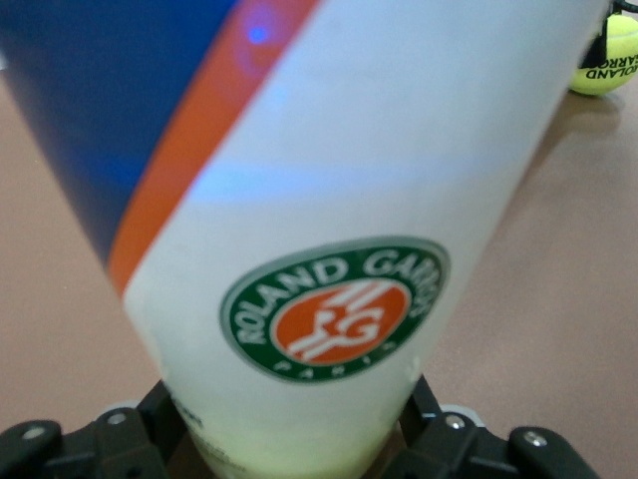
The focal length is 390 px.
1. Left of the end effector or right of it, where's the ball at (x=605, y=68)? Use a full sentence.
Relative to the end effector, the ball at (x=605, y=68) falls on the right.
2. left/right + up/down from the gripper's centerline to the can at (x=299, y=230)
Use a full sentence.
Aiming the tool tip at the can at (x=299, y=230) without moving forward requires 1 cm to the right and 7 cm up.
3. How far should I advance the hand so its fingertips are level with the ball at (x=605, y=68)? Use a full sentence.
The forward distance from the fingertips along the gripper's axis to the ball at (x=605, y=68) is 20 cm.
